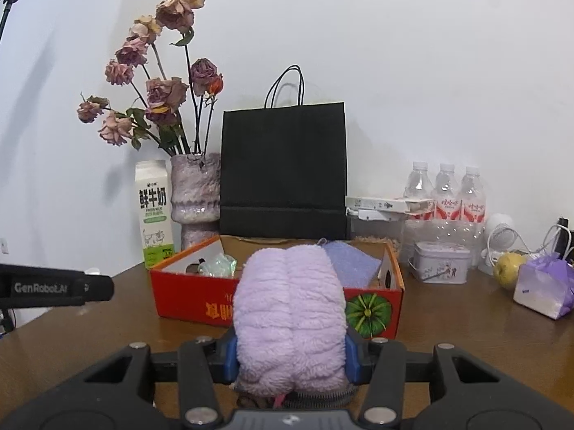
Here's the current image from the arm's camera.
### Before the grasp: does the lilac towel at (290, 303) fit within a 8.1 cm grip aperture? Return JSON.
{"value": true}

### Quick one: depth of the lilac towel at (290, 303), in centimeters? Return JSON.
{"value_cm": 11.7}

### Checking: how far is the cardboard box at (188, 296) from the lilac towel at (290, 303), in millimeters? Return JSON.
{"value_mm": 296}

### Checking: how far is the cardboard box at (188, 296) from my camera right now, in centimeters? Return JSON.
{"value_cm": 37.8}

